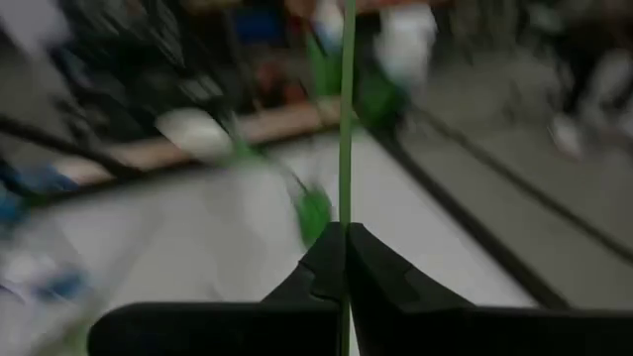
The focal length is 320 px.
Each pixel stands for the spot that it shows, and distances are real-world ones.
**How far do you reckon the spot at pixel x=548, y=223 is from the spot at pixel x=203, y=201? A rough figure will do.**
Measured point to point, the spot at pixel x=548, y=223 and the spot at pixel x=203, y=201 are 161 cm apart.

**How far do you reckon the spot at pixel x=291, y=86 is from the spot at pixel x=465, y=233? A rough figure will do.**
Measured point to point, the spot at pixel x=291, y=86 and the spot at pixel x=465, y=233 are 155 cm apart.

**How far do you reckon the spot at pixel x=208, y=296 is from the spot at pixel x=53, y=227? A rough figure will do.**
Measured point to point, the spot at pixel x=208, y=296 and the spot at pixel x=53, y=227 are 36 cm apart.

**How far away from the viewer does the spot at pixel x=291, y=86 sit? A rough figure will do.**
The spot at pixel x=291, y=86 lies at roughly 184 cm from the camera.

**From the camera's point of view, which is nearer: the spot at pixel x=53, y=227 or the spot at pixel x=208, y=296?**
Looking at the spot at pixel x=53, y=227 and the spot at pixel x=208, y=296, the camera sits closer to the spot at pixel x=208, y=296.

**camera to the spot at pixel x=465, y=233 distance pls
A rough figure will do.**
In camera coordinates, the spot at pixel x=465, y=233 has a depth of 45 cm.

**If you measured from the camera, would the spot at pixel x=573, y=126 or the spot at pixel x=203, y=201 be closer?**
Between the spot at pixel x=203, y=201 and the spot at pixel x=573, y=126, the nearer to the camera turns out to be the spot at pixel x=203, y=201.

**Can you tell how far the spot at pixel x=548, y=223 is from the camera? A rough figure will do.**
Seen from the camera, the spot at pixel x=548, y=223 lies at a depth of 150 cm.

